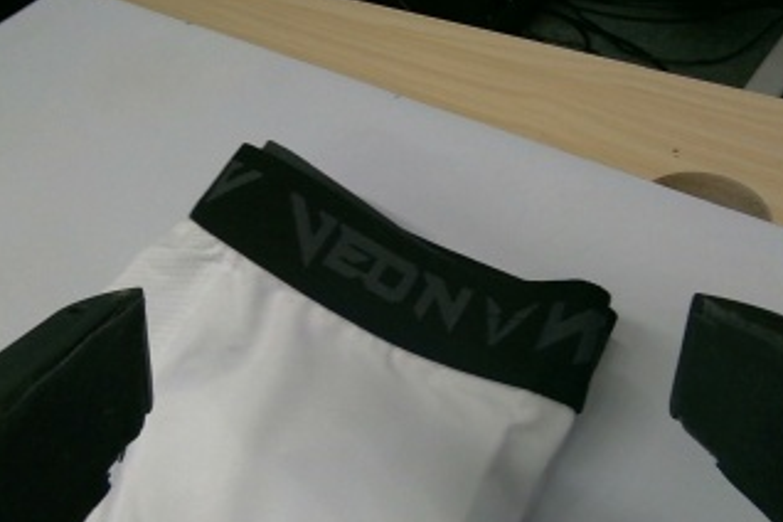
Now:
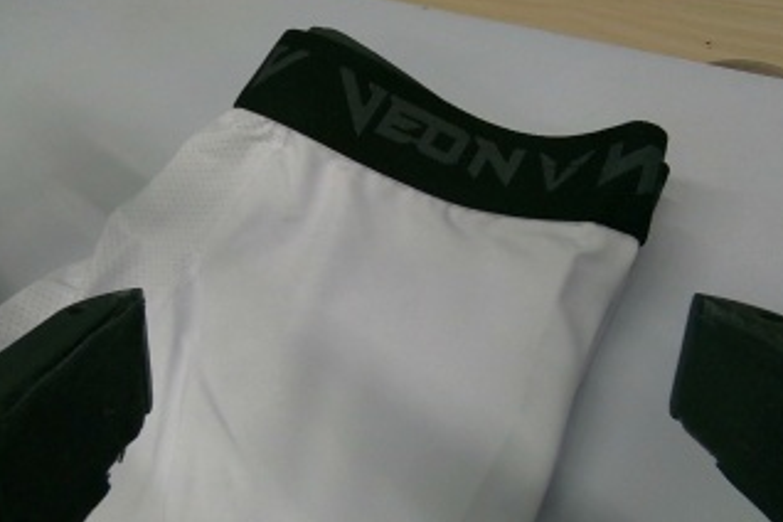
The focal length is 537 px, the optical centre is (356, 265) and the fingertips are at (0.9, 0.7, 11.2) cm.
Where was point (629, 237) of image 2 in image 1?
[564, 407]
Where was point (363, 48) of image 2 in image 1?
[316, 171]
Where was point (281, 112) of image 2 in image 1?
[232, 235]
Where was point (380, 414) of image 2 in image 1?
out of view
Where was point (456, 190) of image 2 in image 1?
[400, 332]
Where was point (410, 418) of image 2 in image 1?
out of view
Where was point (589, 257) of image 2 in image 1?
[522, 428]
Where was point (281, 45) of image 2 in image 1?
[236, 161]
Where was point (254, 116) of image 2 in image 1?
[206, 236]
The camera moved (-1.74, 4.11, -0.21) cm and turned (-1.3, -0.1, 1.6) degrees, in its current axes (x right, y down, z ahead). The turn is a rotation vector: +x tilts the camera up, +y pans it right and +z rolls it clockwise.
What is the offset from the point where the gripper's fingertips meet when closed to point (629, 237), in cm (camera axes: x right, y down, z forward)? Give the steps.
In image 1: (564, 407)
Lens distortion: small
With the camera's turn undone = (564, 407) rotated by (1.3, 0.1, -1.6) degrees = (568, 388)
Disparity in y = 388 − 237 = 151 px
Pixels from centre = 388 − 265 = 123 px
Depth = (focal length × move down − pixels from centre × move ahead) / disparity = (537 × 4.11 − 123 × (-0.21)) / 151 = (2207.07 − (-25.83)) / 151 = 2232.9 / 151 = 14.8 cm
Right of the camera = (x − centre x) × depth / focal length = (629 − 356) × 14.8 / 537 = 7.5 cm
Down from the camera = (y − centre y) × depth / focal length = (237 − 265) × 14.8 / 537 = -0.8 cm
Offset = (right, down, depth) − fingertips = (7.5, -0.8, 14.8) − (0.9, 0.7, 11.2) = (6.6, -1.5, 3.6) cm
If I closed now, would that point be between the fingertips? no
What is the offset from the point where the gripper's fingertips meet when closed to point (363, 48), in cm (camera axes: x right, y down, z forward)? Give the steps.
In image 1: (316, 171)
Lens distortion: small
With the camera's turn undone = (316, 171) rotated by (1.3, 0.1, -1.6) degrees = (314, 160)
Disparity in y = 160 − 48 = 112 px
Pixels from centre = 160 − 265 = -105 px
Depth = (focal length × move down − pixels from centre × move ahead) / disparity = (537 × 4.11 − (-105) × (-0.21)) / 112 = (2207.07 − 22.05) / 112 = 2185.02 / 112 = 19.5 cm
Right of the camera = (x − centre x) × depth / focal length = (363 − 356) × 19.5 / 537 = 0.3 cm
Down from the camera = (y − centre y) × depth / focal length = (48 − 265) × 19.5 / 537 = -7.9 cm
Offset = (right, down, depth) − fingertips = (0.3, -7.9, 19.5) − (0.9, 0.7, 11.2) = (-0.6, -8.6, 8.3) cm
If I closed now, would that point be between the fingertips? no
